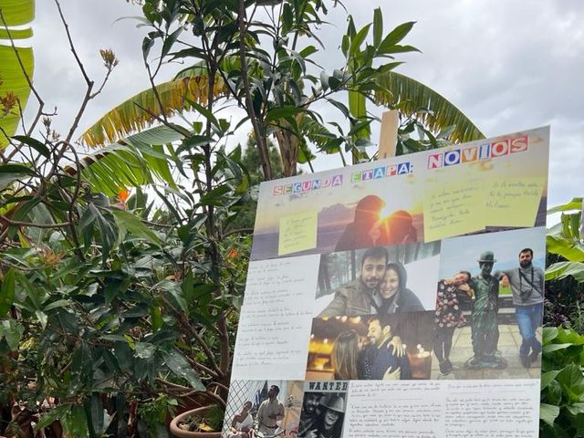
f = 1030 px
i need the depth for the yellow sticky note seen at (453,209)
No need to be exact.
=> about 1.70m
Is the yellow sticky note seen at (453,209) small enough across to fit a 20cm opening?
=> yes
